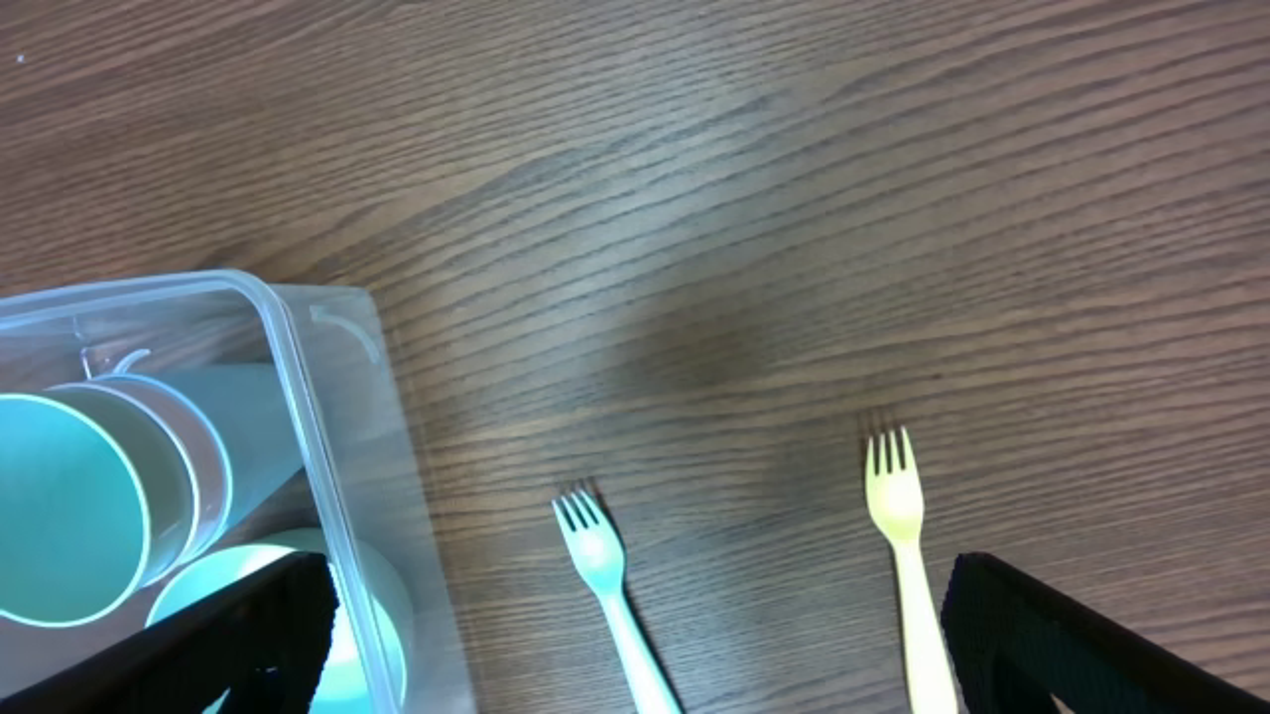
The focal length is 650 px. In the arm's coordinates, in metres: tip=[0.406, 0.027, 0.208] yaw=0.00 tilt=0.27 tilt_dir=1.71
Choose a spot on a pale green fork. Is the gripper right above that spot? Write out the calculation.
Pale green fork: pixel (893, 484)
Spot straight below the gripper: (650, 357)
Gap right in the image ≈ 0.115 m
Gap up in the image ≈ -0.058 m
Image right, in the arm's axes = (cos(yaw), sin(yaw)) = (cos(0.00), sin(0.00)) = (1.000, 0.000)
Image up, in the arm's axes = (-sin(yaw), cos(yaw)) = (0.000, 1.000)
Move = gap right × image right + gap up × image up = 0.115 × (1.000, 0.000) + (-0.058) × (0.000, 1.000) = (0.115, -0.058) m
New position = tip + move = (0.406, 0.027) + (0.115, -0.058) = (0.521, -0.031) m
Length of the move = √(0.115² + (-0.058)²) = 0.129 m
Lined up (within 0.02 m)? 0.129 ≥ 0.02, so no
